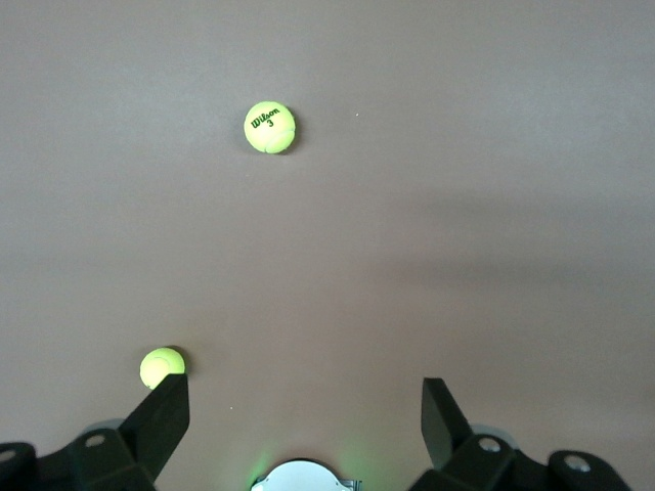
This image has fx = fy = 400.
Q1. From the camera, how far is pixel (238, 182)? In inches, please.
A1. About 23 inches

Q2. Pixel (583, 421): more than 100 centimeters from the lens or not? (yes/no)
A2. No

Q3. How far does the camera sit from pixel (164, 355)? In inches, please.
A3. About 25 inches

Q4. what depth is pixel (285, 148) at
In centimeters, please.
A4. About 55 centimeters

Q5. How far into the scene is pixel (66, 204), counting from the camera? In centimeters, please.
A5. About 61 centimeters

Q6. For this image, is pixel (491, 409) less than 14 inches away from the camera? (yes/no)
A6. No

